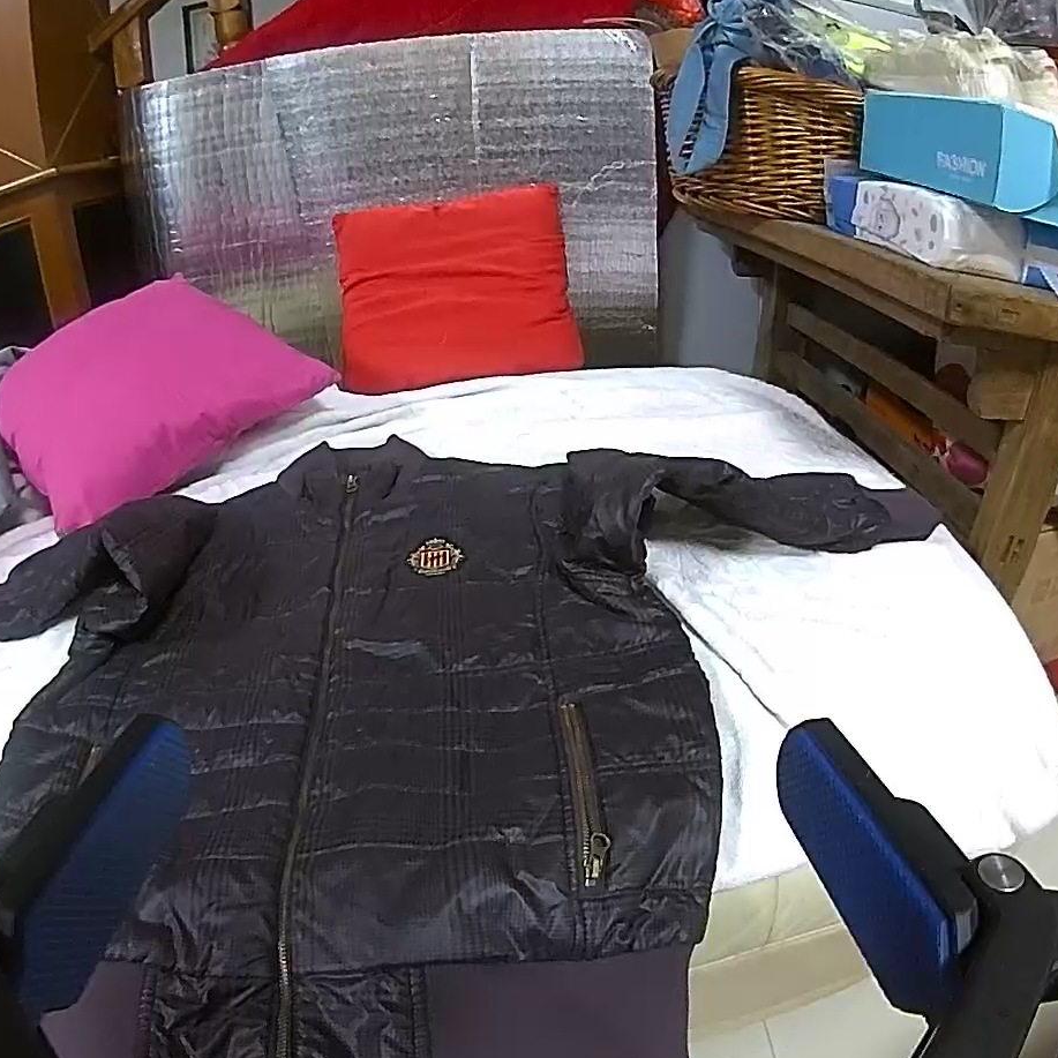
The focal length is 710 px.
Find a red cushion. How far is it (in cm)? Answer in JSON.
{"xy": [455, 287], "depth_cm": 117.6}
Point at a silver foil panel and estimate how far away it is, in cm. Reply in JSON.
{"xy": [397, 160], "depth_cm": 121.4}
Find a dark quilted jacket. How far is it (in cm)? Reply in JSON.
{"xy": [397, 714], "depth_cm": 47.0}
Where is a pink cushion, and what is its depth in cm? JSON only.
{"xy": [143, 391], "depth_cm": 80.7}
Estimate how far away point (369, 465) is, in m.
0.797
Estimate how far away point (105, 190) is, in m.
1.151
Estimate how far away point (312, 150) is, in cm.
118.9
